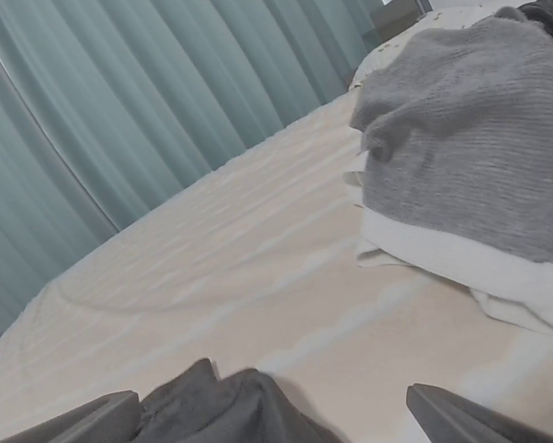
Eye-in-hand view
Find the real distance, not the image one, between point 490,103 and point 388,349. (Unit: m) Answer: 0.140 m
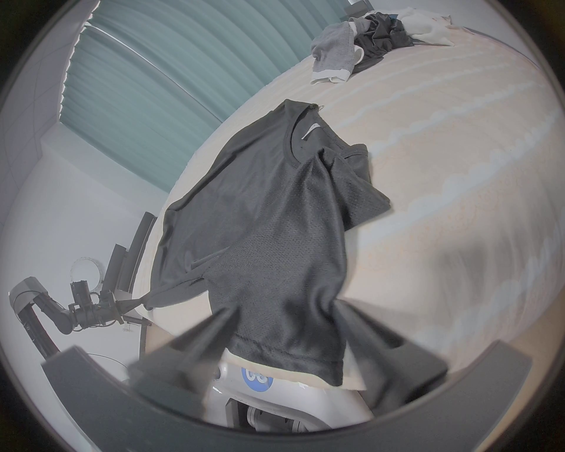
Find the real distance, not the image one, between point 355,324 and point 369,330. (Unit: m) Answer: 0.009 m
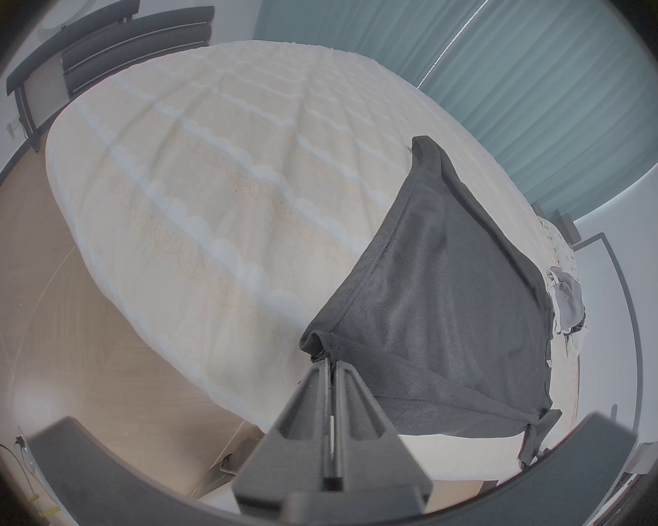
Find the real distance, not the image one, between point 295,174 and point 443,238. (Unit: m) Answer: 0.181 m
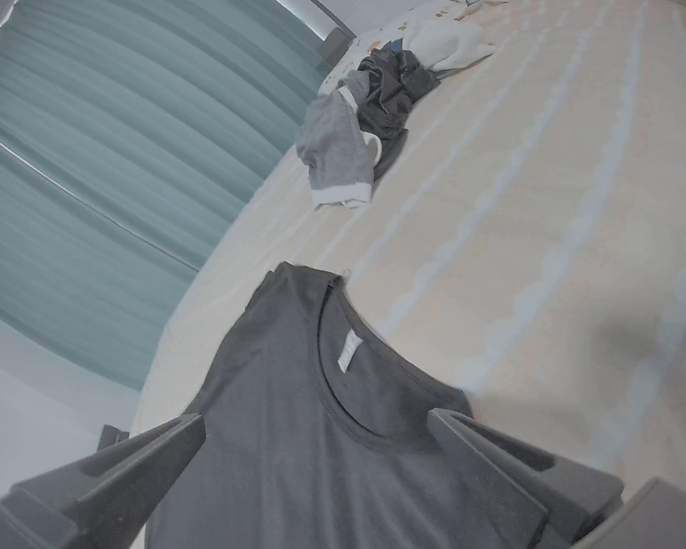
Find the real distance, not the image one, between point 424,355 and point 157,396. (Unit: m) Answer: 0.898 m
